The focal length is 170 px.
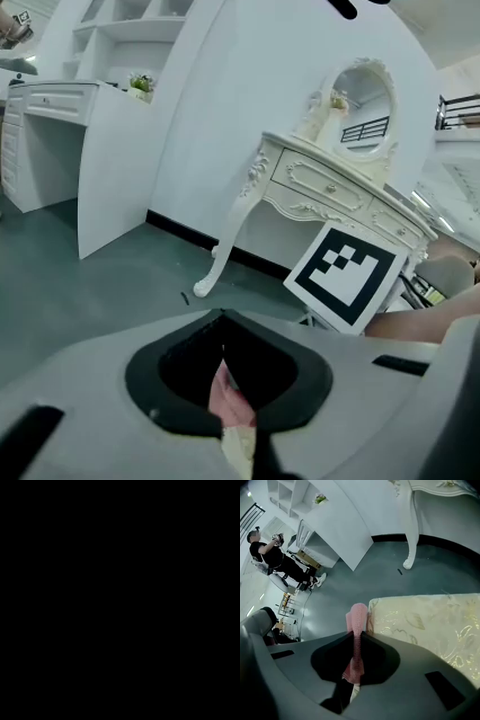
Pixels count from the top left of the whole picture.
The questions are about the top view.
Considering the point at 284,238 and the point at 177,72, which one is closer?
the point at 177,72

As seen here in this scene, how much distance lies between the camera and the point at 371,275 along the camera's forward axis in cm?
8.7

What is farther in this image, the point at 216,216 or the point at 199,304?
the point at 216,216

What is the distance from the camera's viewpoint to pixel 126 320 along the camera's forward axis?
0.527m

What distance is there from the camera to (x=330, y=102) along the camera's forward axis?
0.697 meters

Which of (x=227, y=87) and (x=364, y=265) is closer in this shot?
(x=364, y=265)

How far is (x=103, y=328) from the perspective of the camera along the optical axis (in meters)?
0.453

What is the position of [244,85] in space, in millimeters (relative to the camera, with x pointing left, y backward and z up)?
(-45, -762, 881)

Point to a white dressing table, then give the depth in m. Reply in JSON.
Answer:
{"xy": [344, 184], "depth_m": 0.549}

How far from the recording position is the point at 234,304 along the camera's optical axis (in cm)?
85.2

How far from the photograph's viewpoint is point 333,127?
73.6 centimetres

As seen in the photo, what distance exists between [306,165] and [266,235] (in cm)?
64.7

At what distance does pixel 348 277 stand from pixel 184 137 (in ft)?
3.644

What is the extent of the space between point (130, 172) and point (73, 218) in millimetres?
535

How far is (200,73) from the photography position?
728 millimetres

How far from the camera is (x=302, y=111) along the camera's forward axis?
31.77 inches

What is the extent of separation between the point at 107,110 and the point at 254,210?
0.917 m

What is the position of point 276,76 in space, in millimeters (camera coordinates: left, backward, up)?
(-239, -726, 932)
